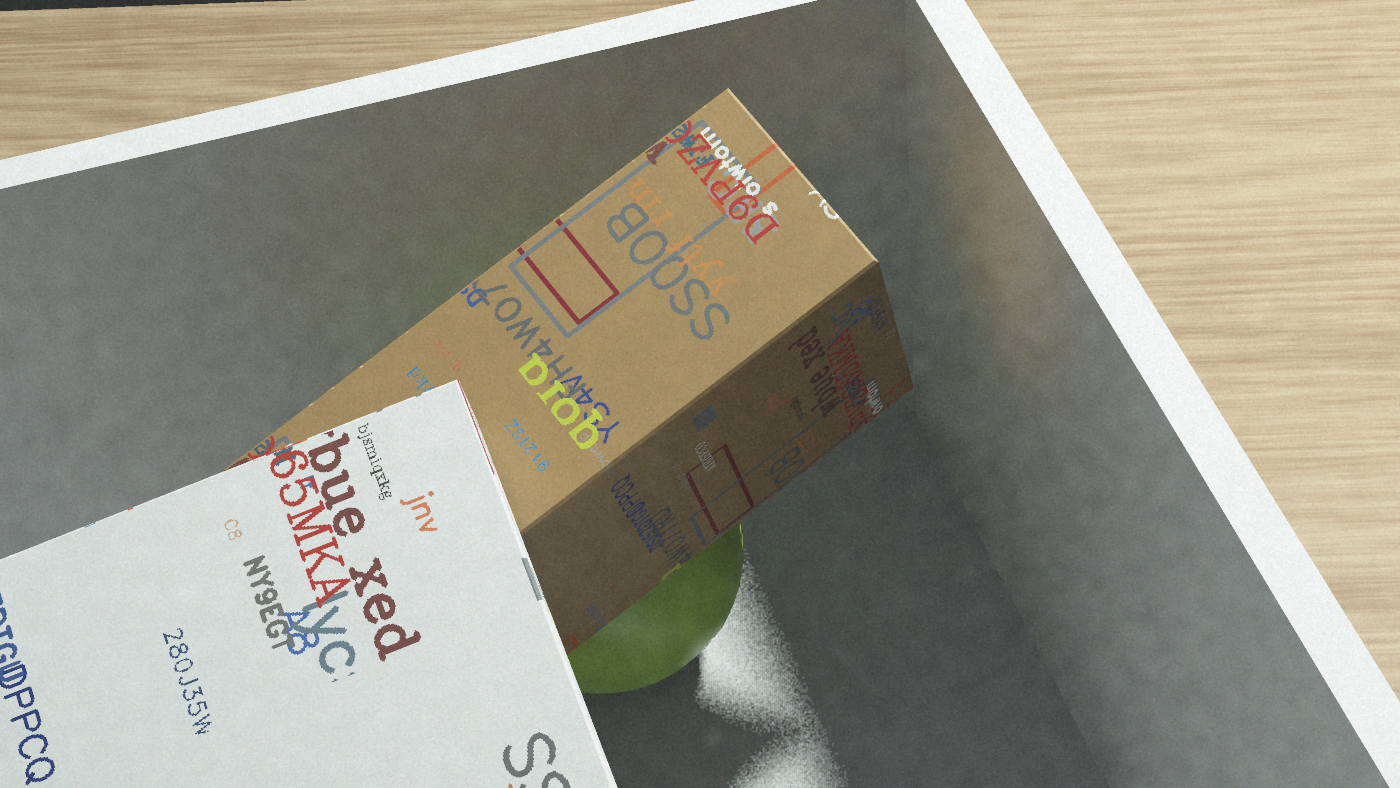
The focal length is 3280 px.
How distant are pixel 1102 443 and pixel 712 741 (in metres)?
0.164

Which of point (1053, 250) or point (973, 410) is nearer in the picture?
point (1053, 250)

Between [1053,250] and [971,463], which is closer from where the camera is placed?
[1053,250]

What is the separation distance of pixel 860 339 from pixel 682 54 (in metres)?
0.117

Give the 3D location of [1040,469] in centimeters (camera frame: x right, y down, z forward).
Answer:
(9.4, 2.1, 90.9)

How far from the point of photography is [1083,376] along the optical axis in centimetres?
84.7

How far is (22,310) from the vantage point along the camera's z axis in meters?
0.909

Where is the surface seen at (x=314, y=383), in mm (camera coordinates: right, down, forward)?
(-113, -3, 957)

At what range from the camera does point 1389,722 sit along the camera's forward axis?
2.341 feet

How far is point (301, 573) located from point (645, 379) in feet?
0.328

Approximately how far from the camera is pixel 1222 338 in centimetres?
105.7

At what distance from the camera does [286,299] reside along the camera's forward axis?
934 mm

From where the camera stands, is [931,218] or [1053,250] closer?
[1053,250]

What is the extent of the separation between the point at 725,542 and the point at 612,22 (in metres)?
0.149

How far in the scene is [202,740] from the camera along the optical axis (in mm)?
761

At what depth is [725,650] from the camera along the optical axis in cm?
96.7

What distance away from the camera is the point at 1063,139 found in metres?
1.137
